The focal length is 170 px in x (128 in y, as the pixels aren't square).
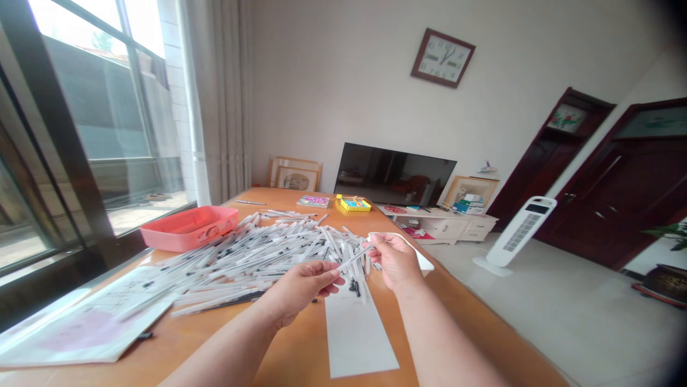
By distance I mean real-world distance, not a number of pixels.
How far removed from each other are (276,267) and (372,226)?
0.46 meters

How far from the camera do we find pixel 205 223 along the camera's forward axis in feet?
1.95

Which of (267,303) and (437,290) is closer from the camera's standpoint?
(267,303)

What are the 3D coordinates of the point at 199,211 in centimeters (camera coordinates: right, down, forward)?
(-51.1, 5.8, 60.1)

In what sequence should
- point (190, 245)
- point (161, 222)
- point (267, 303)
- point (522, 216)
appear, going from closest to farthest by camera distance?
point (267, 303) → point (190, 245) → point (161, 222) → point (522, 216)

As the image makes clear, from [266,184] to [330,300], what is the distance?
1.84 meters

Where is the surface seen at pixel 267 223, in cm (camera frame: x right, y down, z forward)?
(-29.9, 12.8, 65.7)

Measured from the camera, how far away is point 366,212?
0.95 meters

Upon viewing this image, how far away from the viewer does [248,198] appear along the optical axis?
3.015 feet

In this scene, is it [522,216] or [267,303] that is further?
[522,216]

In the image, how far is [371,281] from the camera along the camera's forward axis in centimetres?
42.1

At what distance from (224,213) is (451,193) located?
2650 millimetres

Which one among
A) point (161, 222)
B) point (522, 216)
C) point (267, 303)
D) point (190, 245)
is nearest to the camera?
point (267, 303)

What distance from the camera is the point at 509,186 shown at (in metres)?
2.81

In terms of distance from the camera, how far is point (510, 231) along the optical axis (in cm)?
175.2

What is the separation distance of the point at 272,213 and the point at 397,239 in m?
0.59

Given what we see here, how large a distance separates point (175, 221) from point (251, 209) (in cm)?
26.8

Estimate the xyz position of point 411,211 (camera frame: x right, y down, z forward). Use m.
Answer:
(0.755, 0.197, 1.955)

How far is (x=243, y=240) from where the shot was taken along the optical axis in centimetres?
50.6

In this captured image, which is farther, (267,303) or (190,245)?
(190,245)

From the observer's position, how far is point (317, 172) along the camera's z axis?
1.82m

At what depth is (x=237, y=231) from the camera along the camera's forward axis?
1.832ft

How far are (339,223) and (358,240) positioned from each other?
0.21 meters
